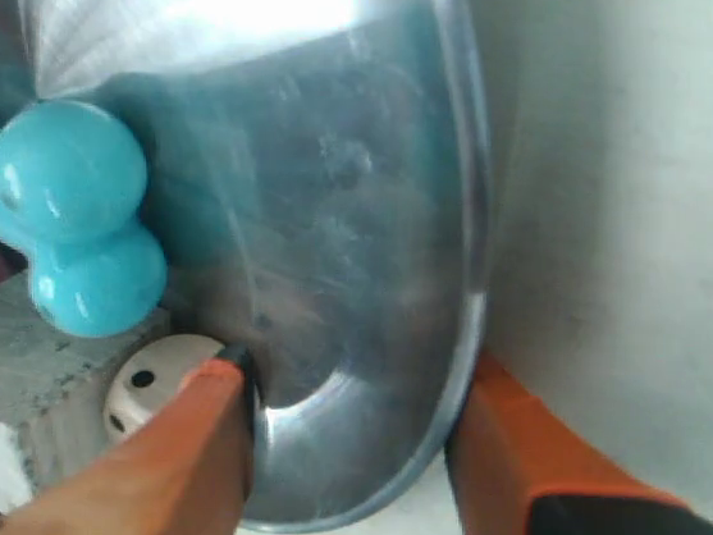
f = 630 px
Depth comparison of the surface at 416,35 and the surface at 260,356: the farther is the surface at 260,356.
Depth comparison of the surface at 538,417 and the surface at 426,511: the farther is the surface at 426,511.
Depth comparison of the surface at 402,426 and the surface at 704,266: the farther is the surface at 402,426.
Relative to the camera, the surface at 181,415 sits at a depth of nine centimetres.
